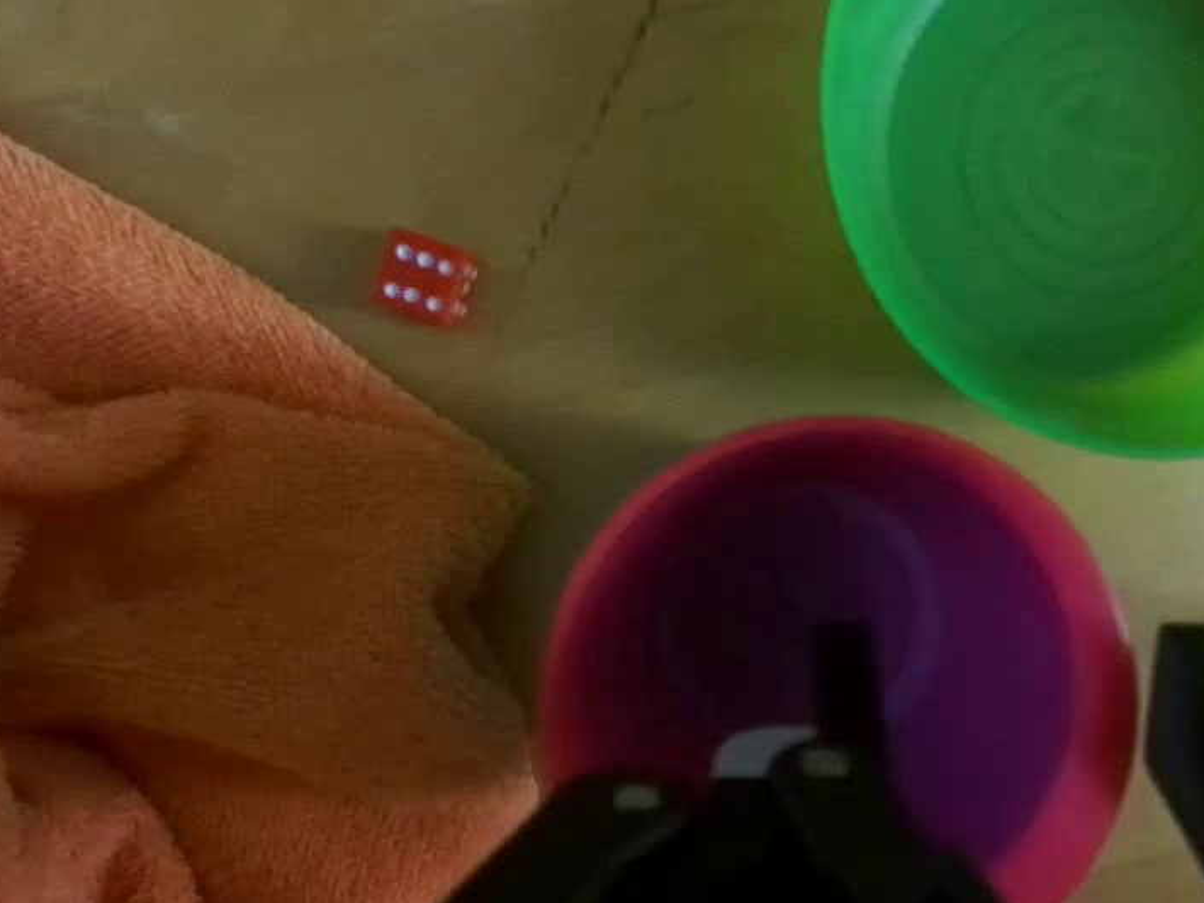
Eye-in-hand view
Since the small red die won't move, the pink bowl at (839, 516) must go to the left in the image to meet it.
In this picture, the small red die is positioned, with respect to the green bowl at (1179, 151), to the left.
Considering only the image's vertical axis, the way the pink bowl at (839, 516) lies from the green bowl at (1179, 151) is down.
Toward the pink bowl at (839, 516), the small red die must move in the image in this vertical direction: down.
